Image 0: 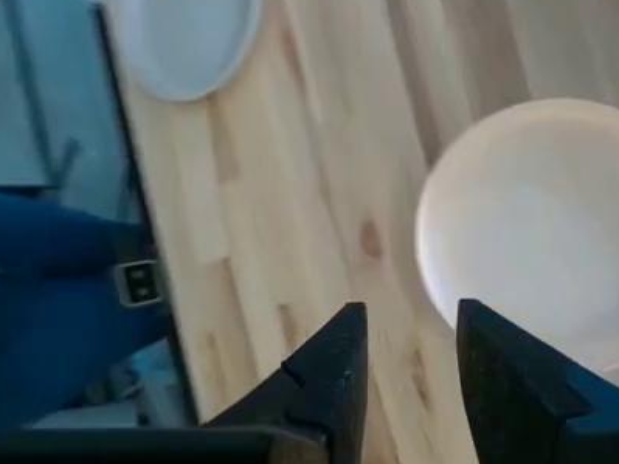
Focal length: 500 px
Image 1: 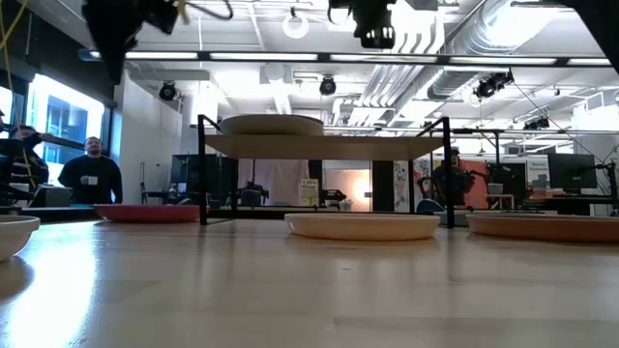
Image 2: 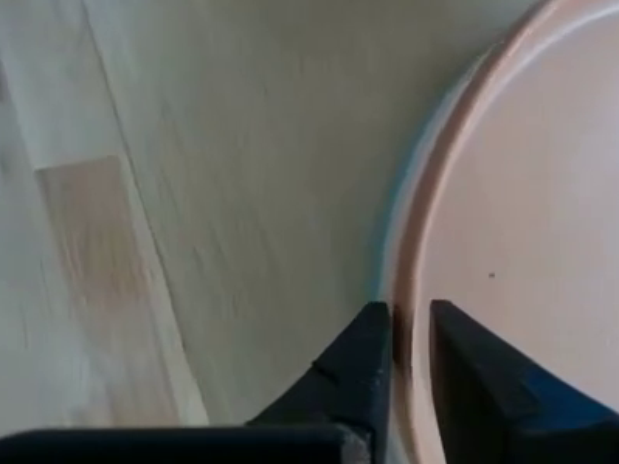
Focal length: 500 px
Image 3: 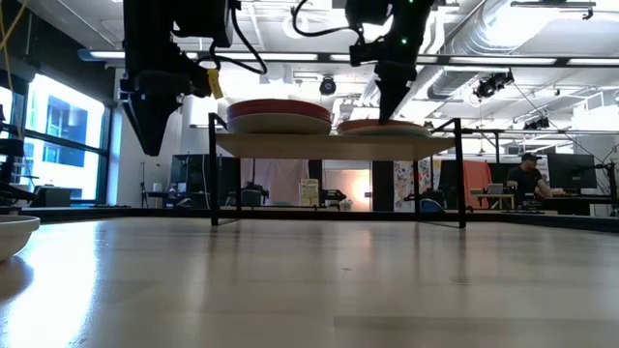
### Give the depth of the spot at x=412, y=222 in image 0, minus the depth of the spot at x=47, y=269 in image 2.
141 mm

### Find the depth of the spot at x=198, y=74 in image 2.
271 mm

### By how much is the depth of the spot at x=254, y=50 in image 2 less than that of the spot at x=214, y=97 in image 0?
229 mm

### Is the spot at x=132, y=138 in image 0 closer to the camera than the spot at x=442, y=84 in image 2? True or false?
False

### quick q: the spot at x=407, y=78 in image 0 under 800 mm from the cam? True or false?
True

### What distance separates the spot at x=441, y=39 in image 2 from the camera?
305 mm

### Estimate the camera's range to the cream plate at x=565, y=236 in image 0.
334 mm

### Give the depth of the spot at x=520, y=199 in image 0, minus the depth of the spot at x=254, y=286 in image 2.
65 mm

